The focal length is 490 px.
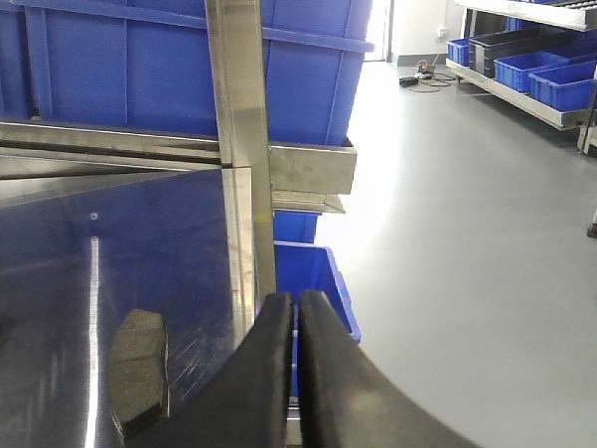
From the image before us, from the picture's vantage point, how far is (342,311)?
1100 mm

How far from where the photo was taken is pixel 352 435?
0.064 m

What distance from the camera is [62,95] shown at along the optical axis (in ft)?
2.207

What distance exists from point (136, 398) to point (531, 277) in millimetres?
1971

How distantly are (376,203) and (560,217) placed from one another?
88.7 cm

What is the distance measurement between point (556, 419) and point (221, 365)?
53.68 inches

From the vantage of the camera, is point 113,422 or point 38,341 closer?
point 113,422

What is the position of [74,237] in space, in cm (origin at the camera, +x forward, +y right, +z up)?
(47.7, -21.7, -1.3)

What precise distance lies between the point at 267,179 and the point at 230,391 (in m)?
0.590

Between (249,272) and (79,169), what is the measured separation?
0.343 meters

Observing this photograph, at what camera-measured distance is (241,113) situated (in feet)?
2.017

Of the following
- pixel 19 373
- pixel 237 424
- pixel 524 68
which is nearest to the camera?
pixel 237 424

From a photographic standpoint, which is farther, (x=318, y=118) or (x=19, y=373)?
(x=318, y=118)

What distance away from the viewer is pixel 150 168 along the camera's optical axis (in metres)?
0.650

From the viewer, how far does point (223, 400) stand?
7.2 centimetres

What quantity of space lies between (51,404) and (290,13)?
1.794 ft

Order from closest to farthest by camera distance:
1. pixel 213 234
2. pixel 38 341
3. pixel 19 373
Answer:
pixel 19 373 < pixel 38 341 < pixel 213 234

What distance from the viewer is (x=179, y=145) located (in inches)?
26.44

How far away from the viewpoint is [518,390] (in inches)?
57.94

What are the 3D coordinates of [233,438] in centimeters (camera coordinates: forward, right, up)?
(6.3, -0.8, -2.7)

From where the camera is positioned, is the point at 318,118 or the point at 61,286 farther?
the point at 318,118

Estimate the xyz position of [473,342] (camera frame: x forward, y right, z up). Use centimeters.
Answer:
(165.3, 57.9, -39.2)

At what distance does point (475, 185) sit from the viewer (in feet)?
9.116
